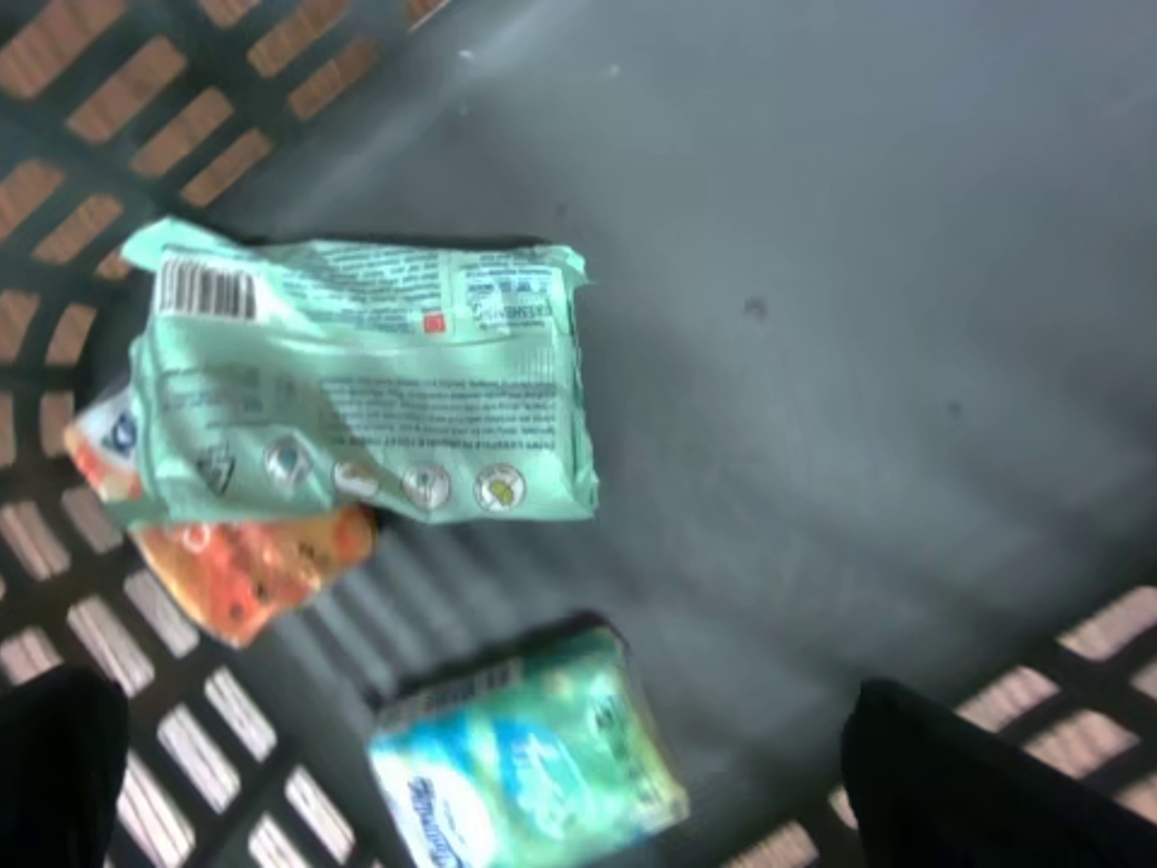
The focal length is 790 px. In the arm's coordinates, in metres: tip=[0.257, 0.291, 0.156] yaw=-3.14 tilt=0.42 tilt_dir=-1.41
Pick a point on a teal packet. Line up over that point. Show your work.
Teal packet: at (355, 370)
Spot straight below the gripper: (505, 533)
Gap right in the image ~ -0.037 m
Gap up in the image ~ 0.046 m
Image right, in the arm's axes = (cos(yaw), sin(yaw)) = (cos(-3.14), sin(-3.14)) = (-1.000, -0.002)
Image up, in the arm's axes = (-sin(yaw), cos(yaw)) = (0.002, -1.000)
Move = gap right * image right + gap up * image up = -0.037 * (-1.000, -0.002) + 0.046 * (0.002, -1.000) = (0.037, -0.046) m
Target = tip + move = (0.257, 0.291) + (0.037, -0.046) = (0.294, 0.245) m
Distance to move = sqrt(0.037**2 + (-0.046)**2) = 0.059 m
Already lined up (within 0.02 m)? 0.059 >= 0.02, so no
